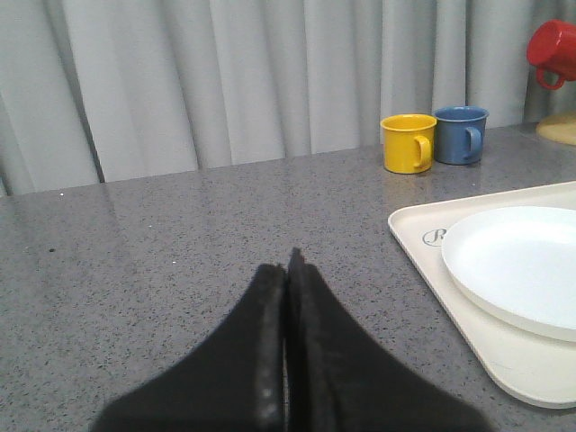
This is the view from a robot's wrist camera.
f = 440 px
viewer distance to the surface at (x=266, y=184): 0.65m
sensor-to-surface at (x=535, y=255) distance: 0.42m
depth of the surface at (x=561, y=195): 0.52m
the surface at (x=498, y=86) camera distance: 0.74m
3D dist the surface at (x=535, y=255) to the surface at (x=429, y=23): 0.44m
